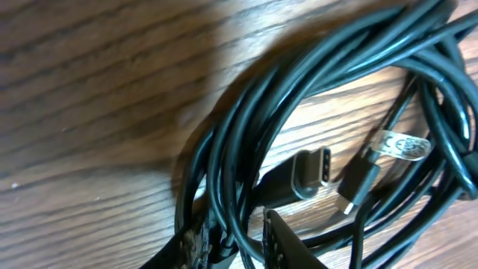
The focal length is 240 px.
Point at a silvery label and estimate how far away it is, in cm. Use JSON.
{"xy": [404, 146], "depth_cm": 10.4}
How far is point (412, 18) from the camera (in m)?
0.08
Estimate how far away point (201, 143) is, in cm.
9.1
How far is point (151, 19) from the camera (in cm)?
7.1
